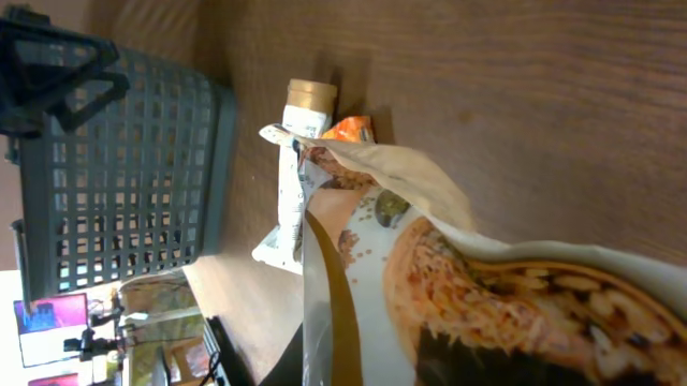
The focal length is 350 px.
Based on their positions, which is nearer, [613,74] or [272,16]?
[613,74]

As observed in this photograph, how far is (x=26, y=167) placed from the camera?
42.7cm

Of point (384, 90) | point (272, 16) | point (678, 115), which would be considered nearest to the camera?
point (678, 115)

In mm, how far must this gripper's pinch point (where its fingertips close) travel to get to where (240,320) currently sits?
26

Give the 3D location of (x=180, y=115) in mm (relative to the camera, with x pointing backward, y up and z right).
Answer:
(-527, 117, -242)

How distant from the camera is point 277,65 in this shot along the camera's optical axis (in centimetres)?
46.4

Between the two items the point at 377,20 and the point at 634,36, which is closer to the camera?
the point at 634,36

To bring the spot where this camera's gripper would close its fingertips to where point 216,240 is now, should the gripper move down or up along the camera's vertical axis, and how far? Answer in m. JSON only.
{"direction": "down", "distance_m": 0.057}

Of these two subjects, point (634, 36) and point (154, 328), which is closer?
point (634, 36)

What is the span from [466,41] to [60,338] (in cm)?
266.2

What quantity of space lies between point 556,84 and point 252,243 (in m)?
0.444

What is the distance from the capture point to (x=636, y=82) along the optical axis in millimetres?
162

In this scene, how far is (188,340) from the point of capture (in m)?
2.143

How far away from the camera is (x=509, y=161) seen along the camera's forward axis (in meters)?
0.211

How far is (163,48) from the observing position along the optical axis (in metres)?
0.802

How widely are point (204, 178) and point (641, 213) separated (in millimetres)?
568

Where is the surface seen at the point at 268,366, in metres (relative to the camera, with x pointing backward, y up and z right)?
(-0.480, -0.242, -0.099)

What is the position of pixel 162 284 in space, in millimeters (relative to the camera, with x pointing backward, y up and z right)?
(-2337, -627, -1200)

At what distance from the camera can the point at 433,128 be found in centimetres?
25.8

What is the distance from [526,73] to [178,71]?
1.628 feet

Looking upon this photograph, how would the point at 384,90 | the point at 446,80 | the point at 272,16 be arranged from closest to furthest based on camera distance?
the point at 446,80, the point at 384,90, the point at 272,16

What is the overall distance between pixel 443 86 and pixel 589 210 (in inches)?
4.90

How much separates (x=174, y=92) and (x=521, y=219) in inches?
19.41

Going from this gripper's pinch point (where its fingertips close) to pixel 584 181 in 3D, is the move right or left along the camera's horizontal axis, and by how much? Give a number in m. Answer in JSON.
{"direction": "right", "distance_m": 0.127}

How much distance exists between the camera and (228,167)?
24.04 inches

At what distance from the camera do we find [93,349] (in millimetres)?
1843

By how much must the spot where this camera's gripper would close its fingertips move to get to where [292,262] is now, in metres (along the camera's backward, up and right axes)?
(-0.276, -0.040, -0.051)
